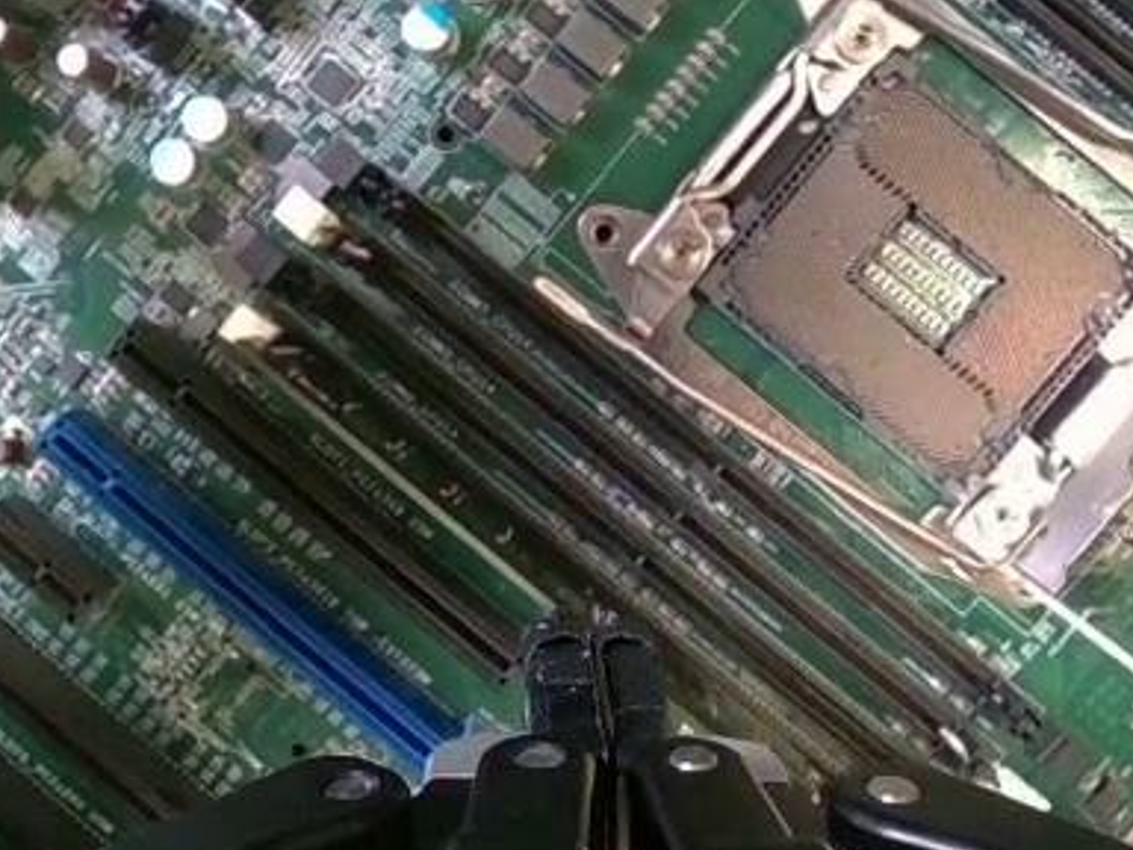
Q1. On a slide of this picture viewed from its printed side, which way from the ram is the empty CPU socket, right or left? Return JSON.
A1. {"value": "right"}

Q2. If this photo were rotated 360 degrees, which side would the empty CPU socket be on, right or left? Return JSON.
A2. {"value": "right"}

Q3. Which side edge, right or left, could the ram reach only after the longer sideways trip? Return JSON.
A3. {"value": "right"}

